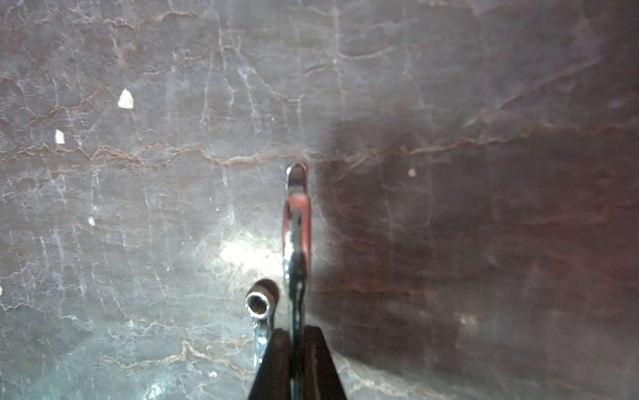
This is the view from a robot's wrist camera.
- If I drew a straight line from the loose wrench at <259, 302> to the point at <161, 379>, how long would it be in millimeters?
- The Euclidean distance from the loose wrench at <259, 302> to the point at <161, 379> measures 77 mm.
- I need to know which of the point at <161, 379> and the point at <586, 399> is farther from the camera.
- Of the point at <161, 379> and the point at <586, 399>, the more distant from the viewpoint is the point at <161, 379>.
- Which one is farther, camera-wise: the point at <585, 71> or the point at <187, 111>?
- Of the pair the point at <585, 71> and the point at <187, 111>, the one farther out is the point at <187, 111>.
- Is the loose wrench at <259, 302> set back farther from the camera than the point at <111, 301>?
- No
- How far back from the lens is the point at <510, 212> in millimeters?
- The distance from the camera to the point at <510, 212> comes out to 93 mm.
- Please report the distance between the lens and the point at <178, 263>. I need it in millimeters.
- From where the picture was taken, the point at <178, 263> is about 123 mm away.
